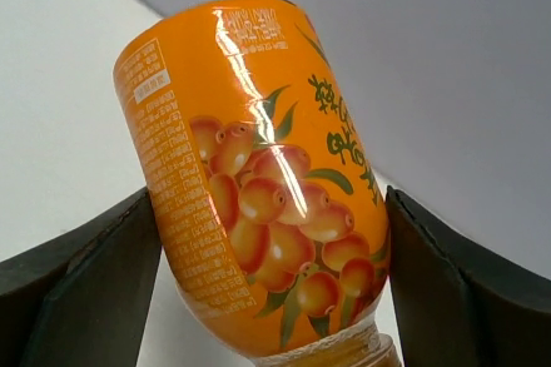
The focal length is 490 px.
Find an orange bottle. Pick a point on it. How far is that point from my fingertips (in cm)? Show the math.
Where the fingertips would meet: at (275, 201), depth ~ 14.9 cm
Orange bottle: at (268, 204), depth ~ 11.0 cm
Ahead = object depth - fingertip depth = 11.0 - 14.9 = -3.9 cm
Right of the fingertips ~ 0.0 cm
Down from the fingertips ~ -0.4 cm
Total distance = sqrt(ahead**2 + right**2 + down**2) = sqrt((-3.9)**2 + 0.0**2 + (-0.4)**2) = 3.9 cm
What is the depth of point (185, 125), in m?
0.115
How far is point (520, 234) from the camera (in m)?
0.307
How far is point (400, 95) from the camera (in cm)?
28.6
